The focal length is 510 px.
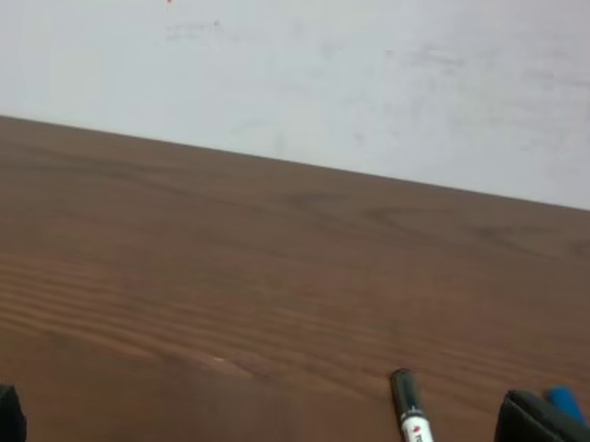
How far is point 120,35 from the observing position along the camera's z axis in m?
0.594

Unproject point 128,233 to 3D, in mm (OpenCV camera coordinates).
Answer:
(-150, 11, 448)

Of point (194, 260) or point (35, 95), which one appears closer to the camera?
point (194, 260)

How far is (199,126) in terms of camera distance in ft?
2.086

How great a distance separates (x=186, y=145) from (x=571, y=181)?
0.460m

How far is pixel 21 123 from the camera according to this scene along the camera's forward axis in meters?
0.641

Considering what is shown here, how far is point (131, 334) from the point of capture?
1.113 ft

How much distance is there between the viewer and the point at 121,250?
1.386 feet

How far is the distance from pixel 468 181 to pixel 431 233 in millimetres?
137

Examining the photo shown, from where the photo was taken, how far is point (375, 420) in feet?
1.006

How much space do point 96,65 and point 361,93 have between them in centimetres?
32.2

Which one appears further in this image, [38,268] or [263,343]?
[38,268]

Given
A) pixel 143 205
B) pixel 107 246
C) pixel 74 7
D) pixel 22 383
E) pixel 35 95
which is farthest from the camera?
pixel 35 95

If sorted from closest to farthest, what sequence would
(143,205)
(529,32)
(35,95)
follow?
(143,205) < (529,32) < (35,95)

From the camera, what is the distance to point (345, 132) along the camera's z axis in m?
0.617

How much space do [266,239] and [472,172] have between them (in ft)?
0.948

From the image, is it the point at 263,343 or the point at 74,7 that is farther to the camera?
the point at 74,7

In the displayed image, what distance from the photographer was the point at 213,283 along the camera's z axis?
0.401 metres

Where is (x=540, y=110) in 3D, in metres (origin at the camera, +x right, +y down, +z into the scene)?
(0.266, -0.120, 0.579)

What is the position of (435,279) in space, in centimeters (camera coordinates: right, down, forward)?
(12.1, 5.1, 45.4)

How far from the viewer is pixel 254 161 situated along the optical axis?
625 mm

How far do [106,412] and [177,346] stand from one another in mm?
67

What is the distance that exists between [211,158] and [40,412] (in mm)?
393
